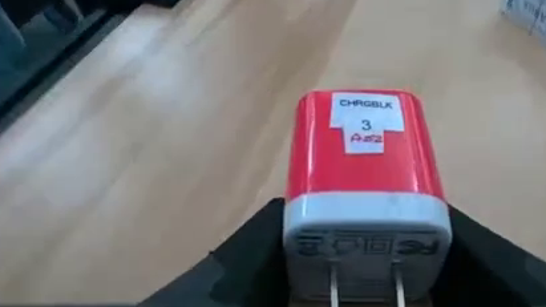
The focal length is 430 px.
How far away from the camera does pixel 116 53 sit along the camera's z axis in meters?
0.193

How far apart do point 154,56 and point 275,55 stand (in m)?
0.052

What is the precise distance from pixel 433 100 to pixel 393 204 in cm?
8.1

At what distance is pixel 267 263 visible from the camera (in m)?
0.074

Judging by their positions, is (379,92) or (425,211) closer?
(425,211)

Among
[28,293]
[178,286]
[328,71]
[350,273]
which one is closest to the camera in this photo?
[178,286]

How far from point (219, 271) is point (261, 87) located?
4.16 inches

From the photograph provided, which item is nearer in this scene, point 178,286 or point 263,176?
point 178,286

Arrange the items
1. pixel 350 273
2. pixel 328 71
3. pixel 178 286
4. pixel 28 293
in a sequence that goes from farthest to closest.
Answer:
pixel 328 71 → pixel 28 293 → pixel 350 273 → pixel 178 286

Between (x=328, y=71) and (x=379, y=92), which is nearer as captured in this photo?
(x=379, y=92)

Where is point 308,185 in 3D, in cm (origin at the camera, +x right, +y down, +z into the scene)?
(0.7, 0.6, 8.2)

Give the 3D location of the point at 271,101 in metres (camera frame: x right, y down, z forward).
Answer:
(0.000, -0.019, 0.159)

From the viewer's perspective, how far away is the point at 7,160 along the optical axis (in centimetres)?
15.9

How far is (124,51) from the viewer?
193mm

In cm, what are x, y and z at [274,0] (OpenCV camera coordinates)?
(0.1, -7.2, 20.3)

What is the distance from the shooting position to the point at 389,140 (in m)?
0.087

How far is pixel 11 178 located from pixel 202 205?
7.0 centimetres

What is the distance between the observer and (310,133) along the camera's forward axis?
0.092m

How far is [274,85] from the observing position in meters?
0.164

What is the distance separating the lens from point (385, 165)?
0.274 feet

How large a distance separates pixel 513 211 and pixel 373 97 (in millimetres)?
56

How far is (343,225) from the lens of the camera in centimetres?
7.6

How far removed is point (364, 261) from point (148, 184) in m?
0.083
